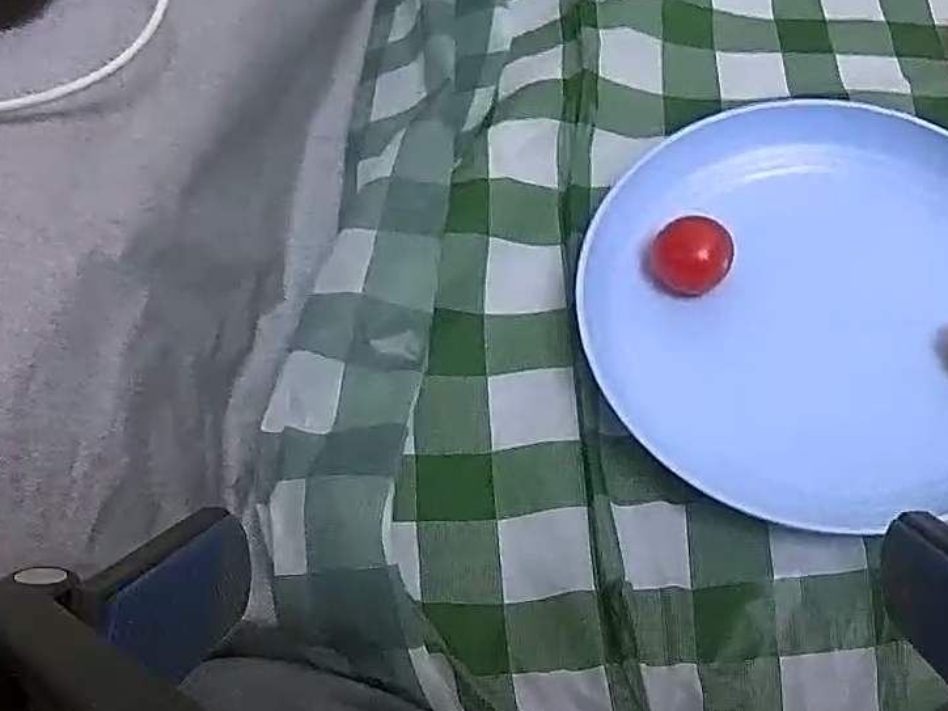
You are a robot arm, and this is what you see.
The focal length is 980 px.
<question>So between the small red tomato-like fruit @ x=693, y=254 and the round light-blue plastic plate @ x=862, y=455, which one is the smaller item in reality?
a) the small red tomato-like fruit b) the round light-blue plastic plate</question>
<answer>a)</answer>
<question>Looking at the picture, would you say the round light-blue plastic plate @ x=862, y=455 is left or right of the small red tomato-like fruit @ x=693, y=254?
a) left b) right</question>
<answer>b)</answer>
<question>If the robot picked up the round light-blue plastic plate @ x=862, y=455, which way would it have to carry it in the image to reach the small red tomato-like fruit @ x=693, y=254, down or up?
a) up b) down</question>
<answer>a)</answer>
